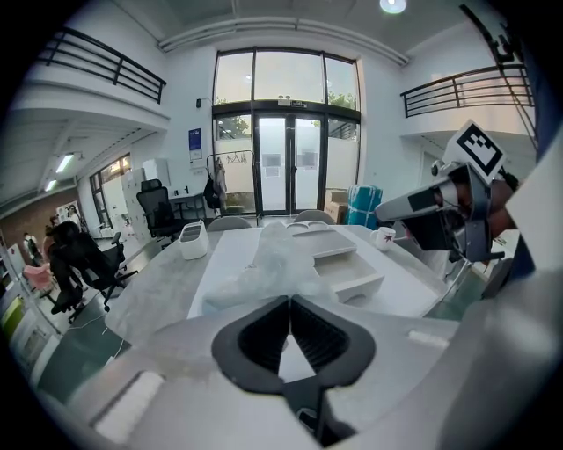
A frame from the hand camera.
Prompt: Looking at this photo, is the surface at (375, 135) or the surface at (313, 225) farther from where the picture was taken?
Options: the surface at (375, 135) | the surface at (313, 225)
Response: the surface at (375, 135)

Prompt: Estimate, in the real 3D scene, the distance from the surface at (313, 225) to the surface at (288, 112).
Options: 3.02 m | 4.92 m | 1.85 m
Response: 3.02 m

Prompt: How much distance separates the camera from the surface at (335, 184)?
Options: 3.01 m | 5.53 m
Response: 3.01 m

